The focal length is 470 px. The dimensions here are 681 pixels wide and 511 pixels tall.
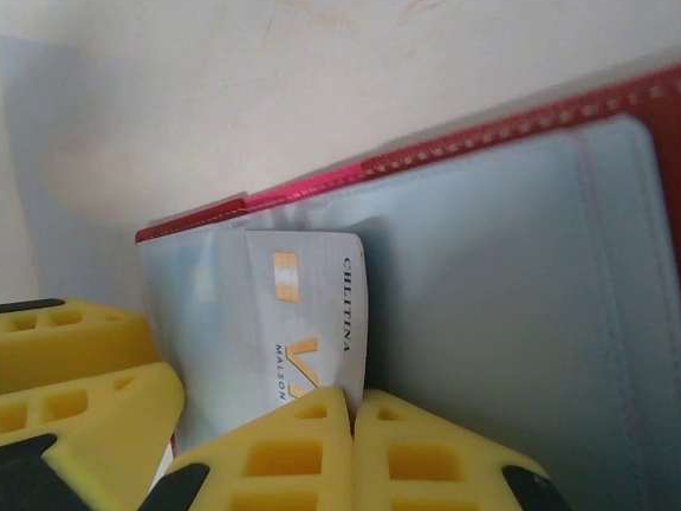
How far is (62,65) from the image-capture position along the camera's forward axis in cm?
18.5

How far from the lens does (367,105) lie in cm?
9.2

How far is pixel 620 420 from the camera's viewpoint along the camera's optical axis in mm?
70

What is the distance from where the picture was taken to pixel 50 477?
10.2 cm

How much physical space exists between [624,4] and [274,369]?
98 millimetres

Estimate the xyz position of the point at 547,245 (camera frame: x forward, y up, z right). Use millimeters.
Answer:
(73, 2, 33)

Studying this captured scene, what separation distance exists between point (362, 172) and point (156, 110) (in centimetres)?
8.3

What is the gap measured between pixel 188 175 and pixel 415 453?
4.07 inches

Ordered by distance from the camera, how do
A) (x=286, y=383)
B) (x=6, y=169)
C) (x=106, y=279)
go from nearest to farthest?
(x=286, y=383)
(x=106, y=279)
(x=6, y=169)

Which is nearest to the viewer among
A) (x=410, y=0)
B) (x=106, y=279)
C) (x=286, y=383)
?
(x=410, y=0)

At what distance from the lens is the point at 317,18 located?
0.097 m

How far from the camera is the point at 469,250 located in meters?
0.082

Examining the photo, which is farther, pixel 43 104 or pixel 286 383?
pixel 43 104

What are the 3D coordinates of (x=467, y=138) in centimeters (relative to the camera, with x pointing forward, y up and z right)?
(7.9, 2.0, 2.2)

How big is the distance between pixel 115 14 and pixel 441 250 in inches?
5.44

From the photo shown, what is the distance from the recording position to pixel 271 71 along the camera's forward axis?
0.356 ft

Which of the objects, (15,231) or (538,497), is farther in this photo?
(15,231)

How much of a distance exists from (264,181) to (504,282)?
65mm

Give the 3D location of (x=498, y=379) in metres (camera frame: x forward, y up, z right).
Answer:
(0.082, -0.022, 0.028)

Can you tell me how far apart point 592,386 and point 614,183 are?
3.1 cm

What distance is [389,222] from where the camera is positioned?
0.092 meters

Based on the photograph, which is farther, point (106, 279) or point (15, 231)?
point (15, 231)

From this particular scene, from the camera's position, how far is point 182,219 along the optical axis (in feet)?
0.469
